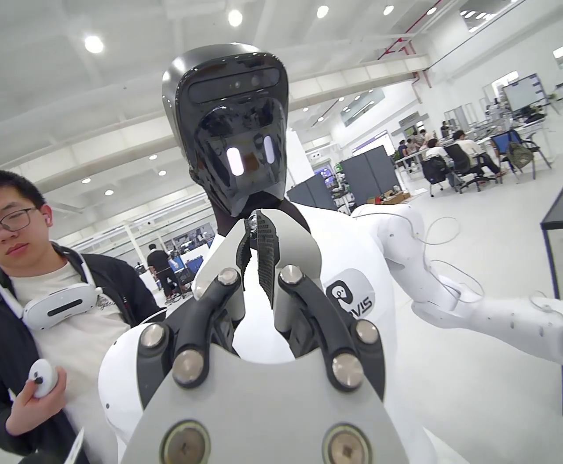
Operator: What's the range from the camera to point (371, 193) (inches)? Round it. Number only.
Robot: 165
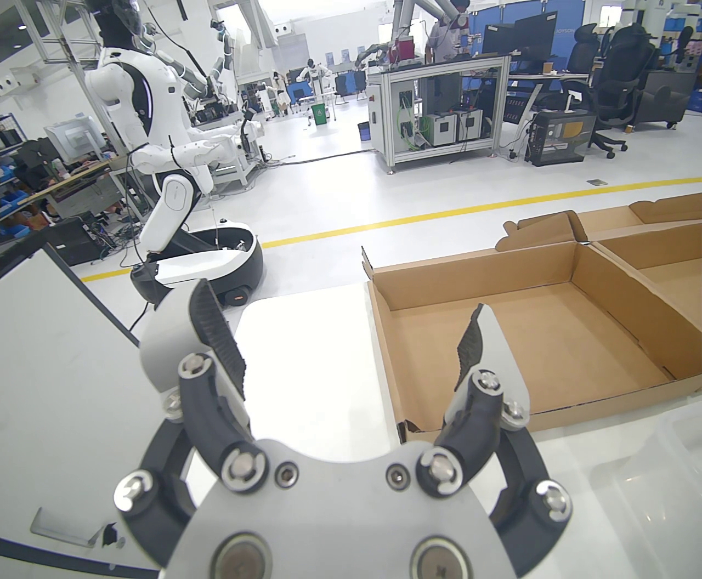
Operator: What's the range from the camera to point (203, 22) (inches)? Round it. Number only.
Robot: 133
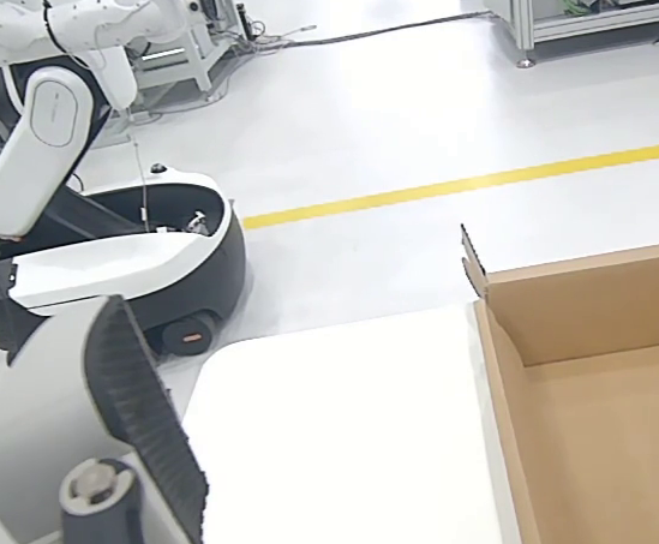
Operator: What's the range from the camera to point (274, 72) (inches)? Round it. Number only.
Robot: 148
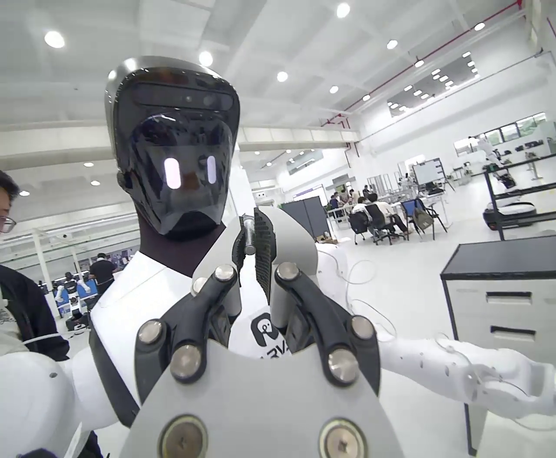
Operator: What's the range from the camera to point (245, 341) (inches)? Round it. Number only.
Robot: 9
